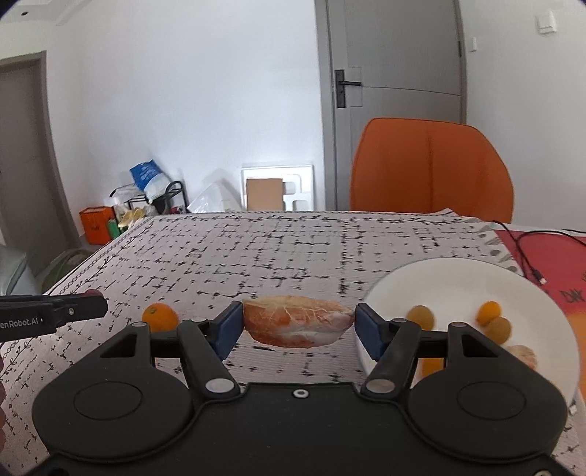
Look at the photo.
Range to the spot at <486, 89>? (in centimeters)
roughly 98.3cm
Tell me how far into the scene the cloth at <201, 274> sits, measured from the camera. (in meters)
roughly 0.319m
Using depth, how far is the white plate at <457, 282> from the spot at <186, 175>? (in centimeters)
roughly 186.3cm
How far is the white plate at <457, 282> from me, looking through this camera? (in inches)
roughly 9.5in
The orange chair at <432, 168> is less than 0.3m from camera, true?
nope
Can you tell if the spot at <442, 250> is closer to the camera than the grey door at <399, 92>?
yep
